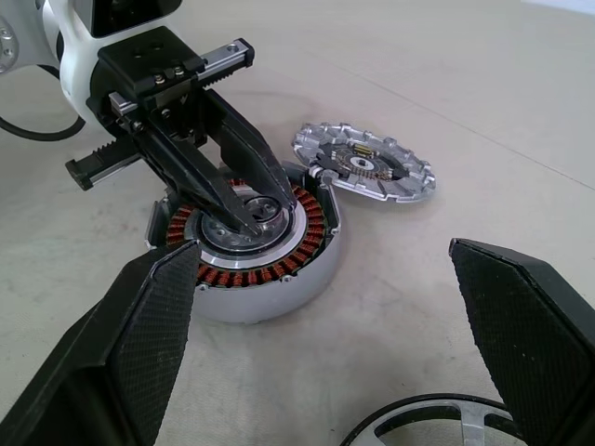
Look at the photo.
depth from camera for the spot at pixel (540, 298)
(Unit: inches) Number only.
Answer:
2.6
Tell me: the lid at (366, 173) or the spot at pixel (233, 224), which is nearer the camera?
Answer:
spot at pixel (233, 224)
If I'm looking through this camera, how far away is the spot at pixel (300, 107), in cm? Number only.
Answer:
30.7
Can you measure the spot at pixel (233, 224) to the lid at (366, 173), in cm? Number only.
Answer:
9.7
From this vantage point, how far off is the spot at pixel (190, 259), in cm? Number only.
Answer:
9.3
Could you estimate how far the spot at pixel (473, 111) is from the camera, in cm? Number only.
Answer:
29.9
